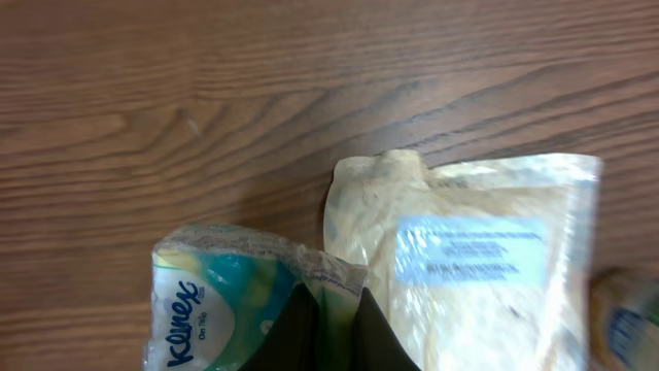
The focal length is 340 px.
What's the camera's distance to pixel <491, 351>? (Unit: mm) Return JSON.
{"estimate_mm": 164}
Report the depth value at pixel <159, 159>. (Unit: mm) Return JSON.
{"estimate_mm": 212}
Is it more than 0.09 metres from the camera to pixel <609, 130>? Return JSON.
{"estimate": true}
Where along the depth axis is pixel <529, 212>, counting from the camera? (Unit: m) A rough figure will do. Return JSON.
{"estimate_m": 0.17}
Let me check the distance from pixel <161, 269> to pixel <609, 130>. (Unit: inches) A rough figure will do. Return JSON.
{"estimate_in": 9}
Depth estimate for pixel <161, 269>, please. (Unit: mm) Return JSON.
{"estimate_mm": 104}
